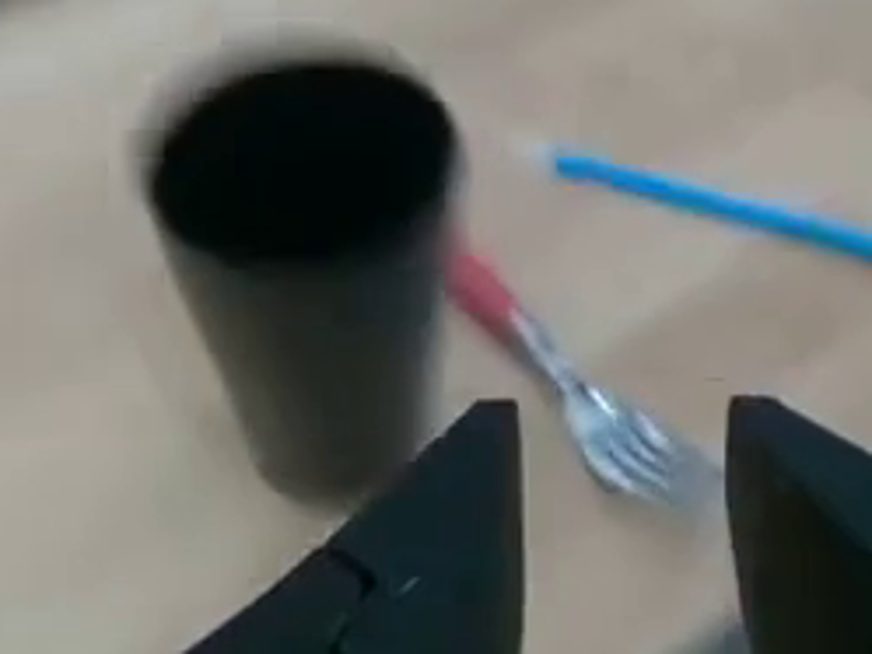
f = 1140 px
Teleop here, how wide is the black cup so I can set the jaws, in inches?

2.5 inches.

